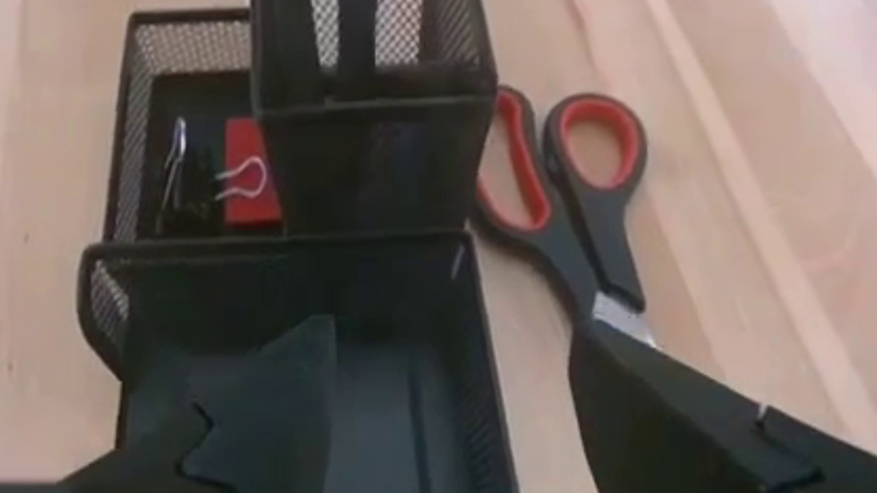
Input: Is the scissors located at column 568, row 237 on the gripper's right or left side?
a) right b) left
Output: a
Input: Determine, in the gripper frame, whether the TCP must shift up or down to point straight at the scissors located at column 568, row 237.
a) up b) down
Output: b
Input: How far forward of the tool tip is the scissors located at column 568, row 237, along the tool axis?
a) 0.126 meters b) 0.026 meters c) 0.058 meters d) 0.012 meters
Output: a
